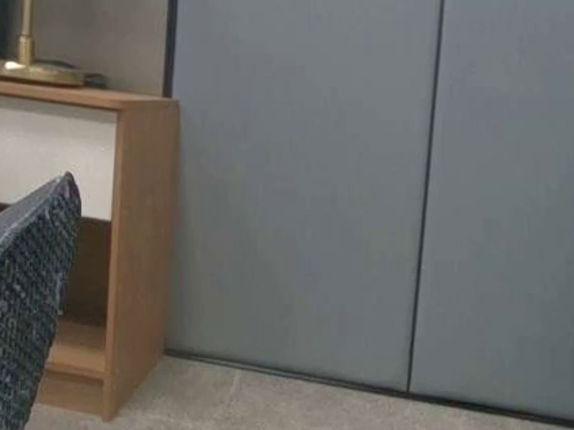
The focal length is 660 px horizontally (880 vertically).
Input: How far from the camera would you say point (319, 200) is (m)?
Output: 1.34 meters.
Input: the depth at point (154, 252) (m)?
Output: 1.29 meters.
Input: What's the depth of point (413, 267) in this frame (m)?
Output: 1.32 meters.
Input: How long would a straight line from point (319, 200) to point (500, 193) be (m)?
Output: 0.35 meters.
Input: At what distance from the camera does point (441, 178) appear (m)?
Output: 1.29 meters.
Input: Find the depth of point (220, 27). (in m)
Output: 1.34 meters.
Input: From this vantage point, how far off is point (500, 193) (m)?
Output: 1.28 meters.
